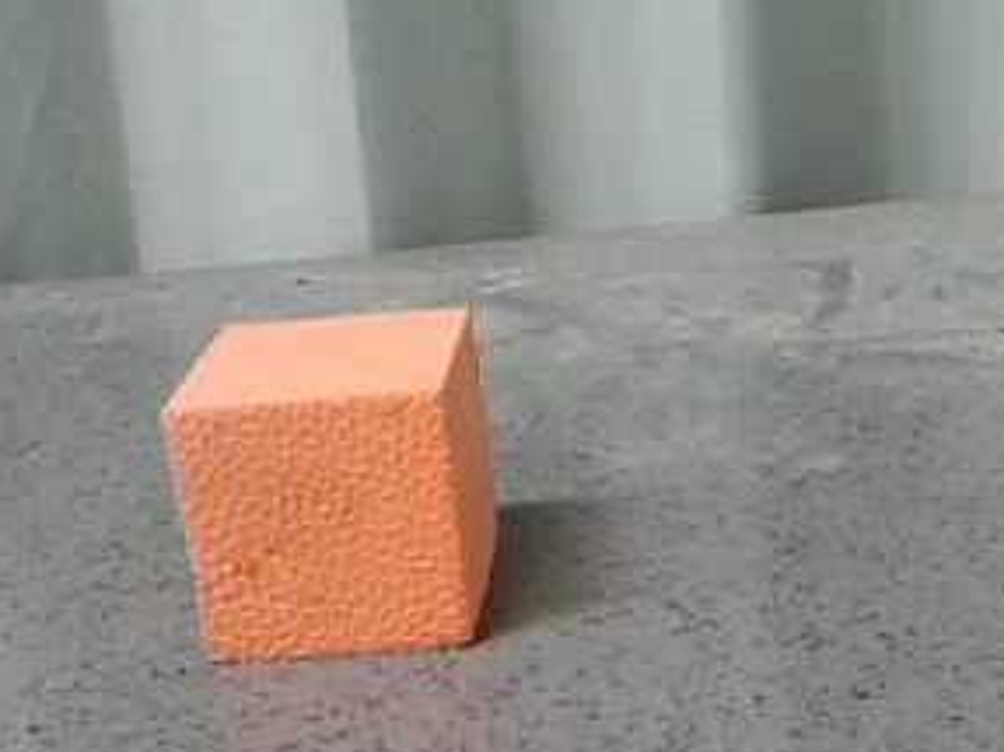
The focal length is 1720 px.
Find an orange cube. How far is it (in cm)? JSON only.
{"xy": [327, 438], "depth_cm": 35.9}
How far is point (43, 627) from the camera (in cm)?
41.0
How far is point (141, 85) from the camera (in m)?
0.701
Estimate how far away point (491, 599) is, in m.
0.403
